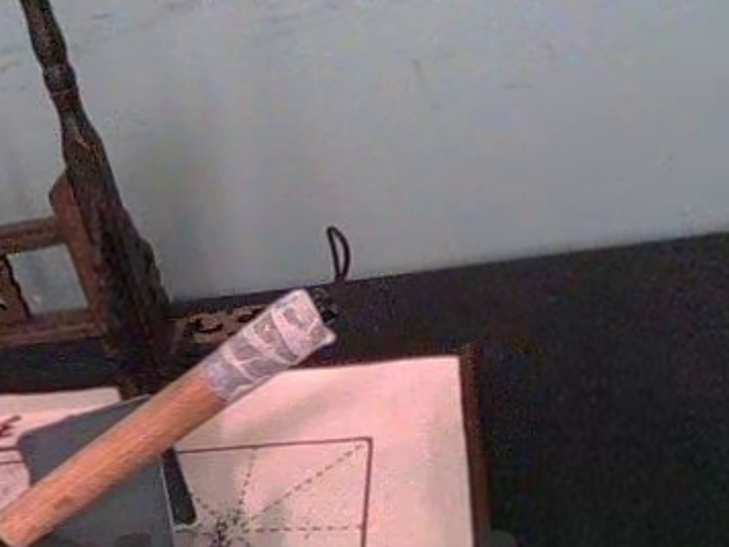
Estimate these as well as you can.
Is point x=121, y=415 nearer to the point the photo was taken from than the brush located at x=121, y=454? Nope
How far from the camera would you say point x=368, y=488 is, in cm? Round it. 31 centimetres
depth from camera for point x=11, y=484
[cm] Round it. 35 centimetres
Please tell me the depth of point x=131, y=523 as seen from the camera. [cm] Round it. 23 centimetres
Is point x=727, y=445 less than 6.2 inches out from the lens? Nope
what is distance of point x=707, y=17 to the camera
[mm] 397 millimetres
